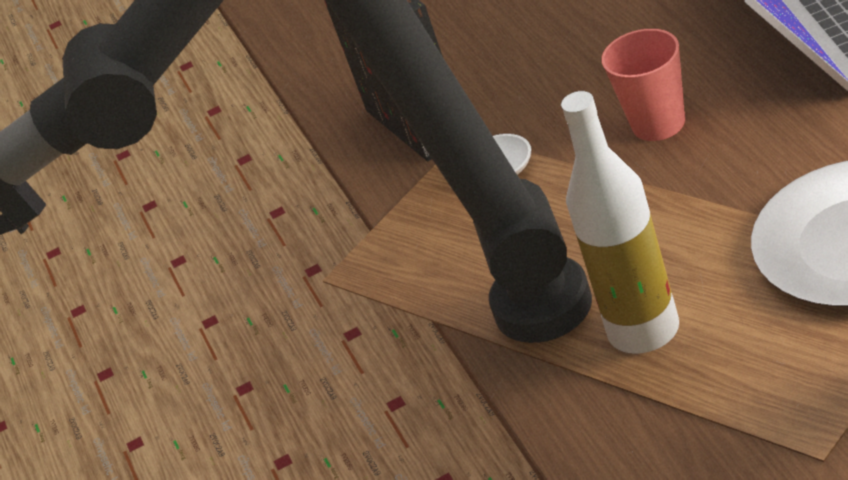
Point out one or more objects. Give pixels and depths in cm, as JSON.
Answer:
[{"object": "cup", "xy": [647, 81], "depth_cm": 213.2}]

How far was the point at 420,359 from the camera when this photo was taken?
3260 millimetres

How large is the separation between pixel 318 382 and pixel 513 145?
1.138 meters

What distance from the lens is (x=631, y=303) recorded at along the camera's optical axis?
1.902 metres

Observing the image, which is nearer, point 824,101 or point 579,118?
point 579,118

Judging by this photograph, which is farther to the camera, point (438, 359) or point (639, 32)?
point (438, 359)

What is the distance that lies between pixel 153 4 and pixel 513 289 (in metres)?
0.497

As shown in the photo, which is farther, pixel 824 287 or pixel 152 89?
pixel 824 287

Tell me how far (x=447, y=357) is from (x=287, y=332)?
332 mm

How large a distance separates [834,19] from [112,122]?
951 millimetres

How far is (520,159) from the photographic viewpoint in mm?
2234

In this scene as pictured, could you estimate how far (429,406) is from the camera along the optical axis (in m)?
3.169

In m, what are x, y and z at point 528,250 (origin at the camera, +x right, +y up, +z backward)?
(0.106, -0.011, -1.926)

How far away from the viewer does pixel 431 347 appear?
3275mm

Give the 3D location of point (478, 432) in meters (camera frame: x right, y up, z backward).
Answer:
(0.089, -0.313, -3.092)

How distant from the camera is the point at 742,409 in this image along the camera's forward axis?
6.071 feet

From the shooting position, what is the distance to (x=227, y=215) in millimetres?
3725

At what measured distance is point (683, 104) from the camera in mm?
2200
